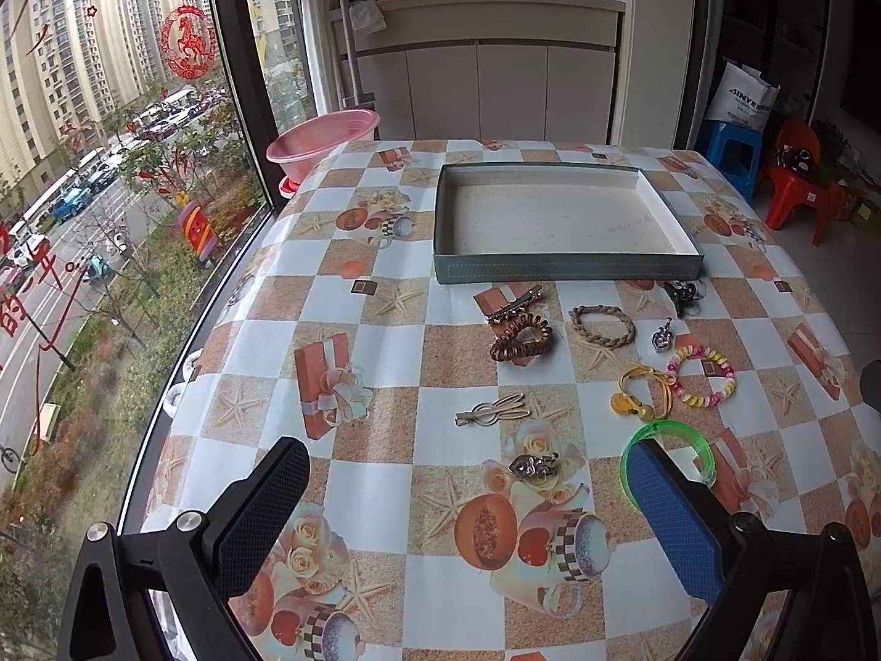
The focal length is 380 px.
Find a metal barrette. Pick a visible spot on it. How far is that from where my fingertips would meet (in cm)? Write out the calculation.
Where the fingertips would meet: at (465, 430), depth ≈ 13.1 cm
Metal barrette: at (508, 409), depth ≈ 28.5 cm
Ahead = object depth − fingertip depth = 28.5 − 13.1 = 15.4 cm
Right of the fingertips ≈ 3.3 cm
Down from the fingertips ≈ 2.5 cm
Straight-line distance = √(ahead² + right² + down²) = √(15.4² + 3.3² + 2.5²) = 15.9 cm
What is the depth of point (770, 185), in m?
1.530
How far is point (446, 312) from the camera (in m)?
0.356
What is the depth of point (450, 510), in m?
0.238
